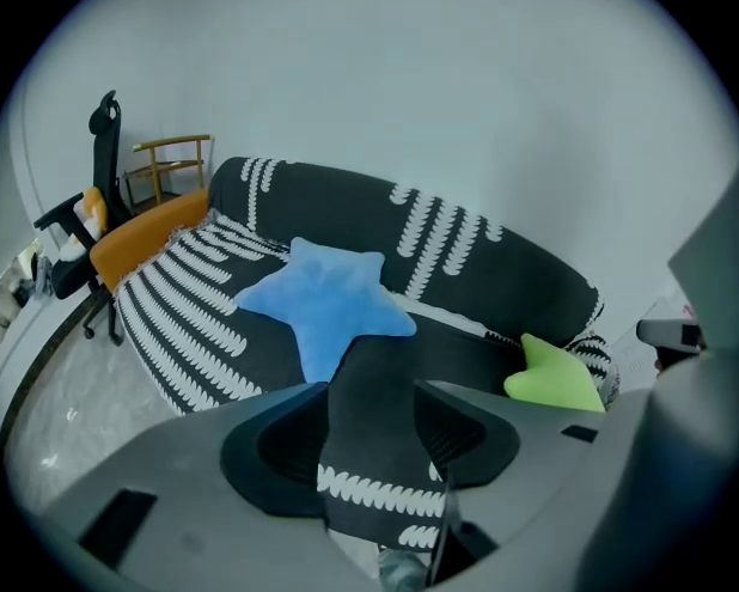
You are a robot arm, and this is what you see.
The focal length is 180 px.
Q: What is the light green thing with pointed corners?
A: It's a light green cushion, partly hidden by the gripper.
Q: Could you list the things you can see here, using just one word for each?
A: Sofa, pillows, chairs, blanket, wall, floor, gripper
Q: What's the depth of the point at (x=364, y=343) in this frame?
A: About 371mm
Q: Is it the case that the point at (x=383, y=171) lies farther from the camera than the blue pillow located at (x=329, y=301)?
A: Yes
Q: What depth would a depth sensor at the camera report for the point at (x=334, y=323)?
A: About 294mm
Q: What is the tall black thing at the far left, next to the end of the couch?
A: A black office chair
